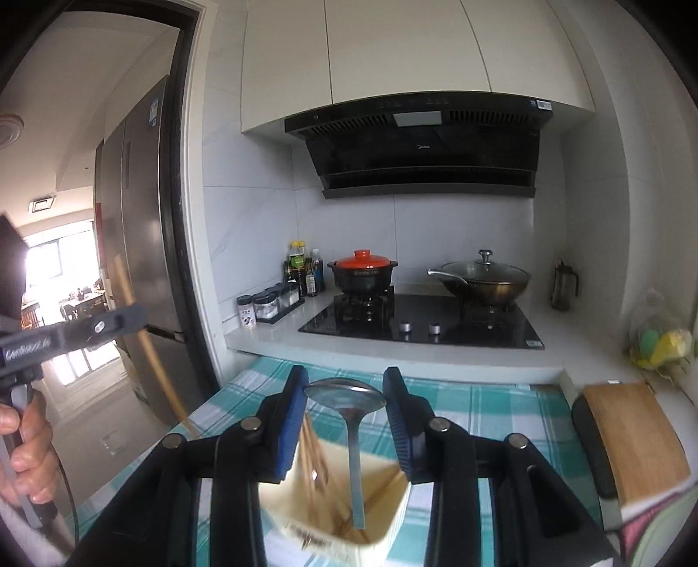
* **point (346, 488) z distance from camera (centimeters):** 29.5
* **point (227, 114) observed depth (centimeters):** 72.9
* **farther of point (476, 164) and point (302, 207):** point (302, 207)
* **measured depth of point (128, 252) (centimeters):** 92.2
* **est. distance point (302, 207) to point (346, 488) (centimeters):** 119.2
